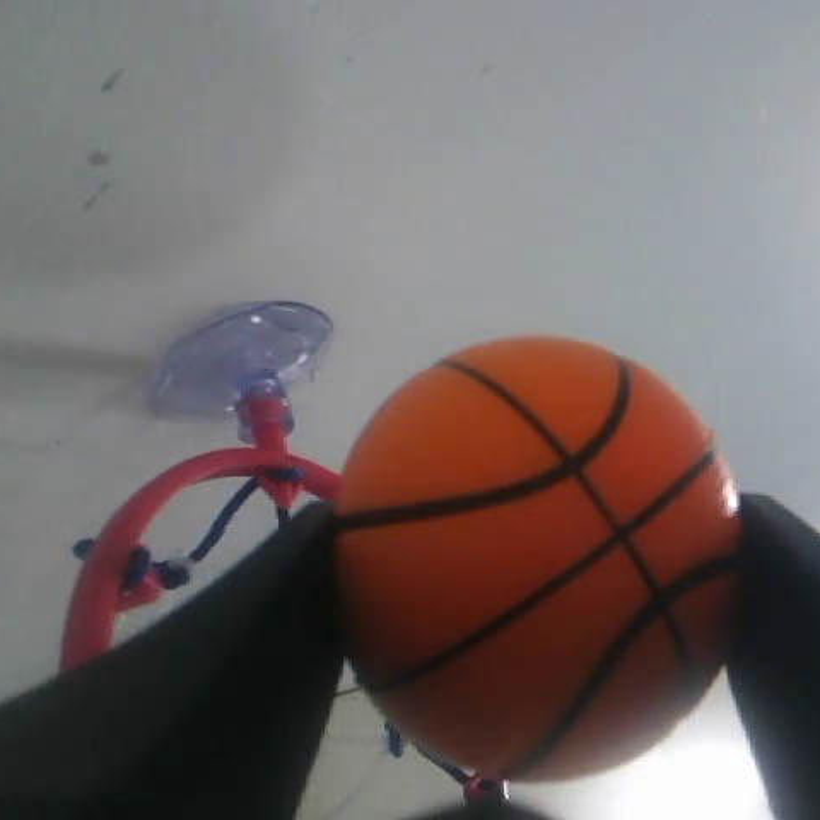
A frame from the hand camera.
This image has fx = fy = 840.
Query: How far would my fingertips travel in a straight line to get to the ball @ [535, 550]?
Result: 1.3 in
